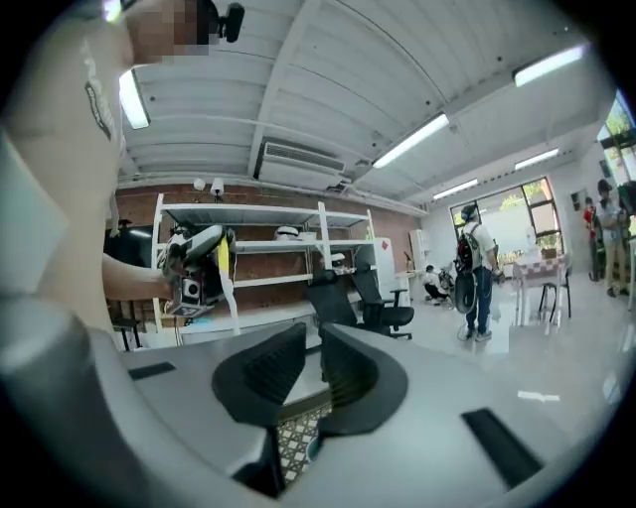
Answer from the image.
Quick one: depth of the surface at (287, 305)?
(1) 1.50m
(2) 2.16m
(3) 1.05m
Answer: 2
depth from camera for the surface at (405, 170)
(1) 2.70m
(2) 1.41m
Answer: 1
Depth estimate for the surface at (429, 239), please.
(1) 4.53m
(2) 2.20m
(3) 9.32m
Answer: 1
